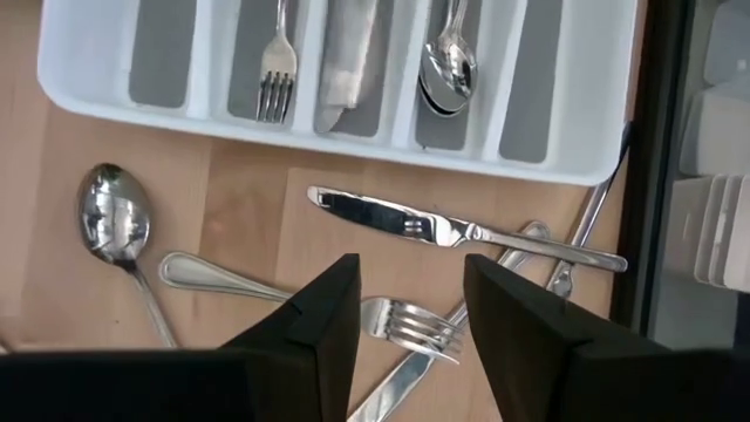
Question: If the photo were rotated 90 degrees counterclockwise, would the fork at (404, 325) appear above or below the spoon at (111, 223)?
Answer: Above

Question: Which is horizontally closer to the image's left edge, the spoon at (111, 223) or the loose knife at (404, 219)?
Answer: The spoon

